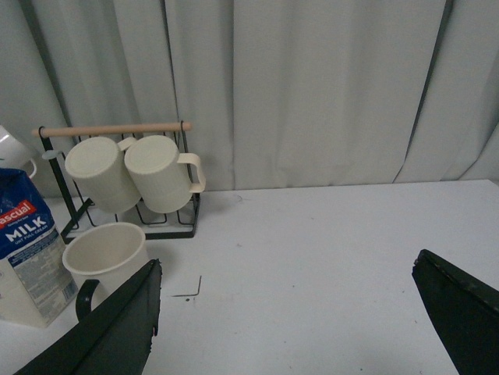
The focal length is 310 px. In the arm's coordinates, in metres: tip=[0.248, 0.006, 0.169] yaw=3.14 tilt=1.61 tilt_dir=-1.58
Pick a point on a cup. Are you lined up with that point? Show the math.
Cup: pixel (154, 163)
Spot straight below the gripper: below the image
Error right in the image ≈ -0.141 m
Error up in the image ≈ 0.316 m
Image right, in the arm's axes = (cos(yaw), sin(yaw)) = (cos(3.14), sin(3.14)) = (-1.000, 0.002)
Image up, in the arm's axes = (-sin(yaw), cos(yaw)) = (-0.002, -1.000)
Move = error right × image right + error up × image up = -0.141 × (-1.000, 0.002) + 0.316 × (-0.002, -1.000) = (0.140, -0.316) m
New position = tip + move = (0.248, 0.006) + (0.140, -0.316) = (0.388, -0.310) m
Length of the move = √(0.140² + (-0.316)²) = 0.346 m
Lined up (within 0.02 m)? 0.346 ≥ 0.02, so no
